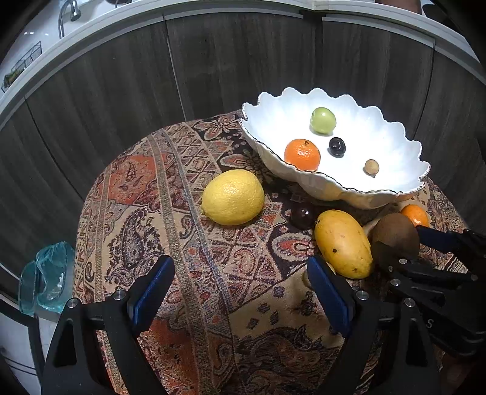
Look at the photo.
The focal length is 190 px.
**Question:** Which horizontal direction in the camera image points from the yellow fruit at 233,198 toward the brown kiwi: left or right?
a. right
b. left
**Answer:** a

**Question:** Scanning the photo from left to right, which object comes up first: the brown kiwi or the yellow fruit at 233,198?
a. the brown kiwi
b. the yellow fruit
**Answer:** b

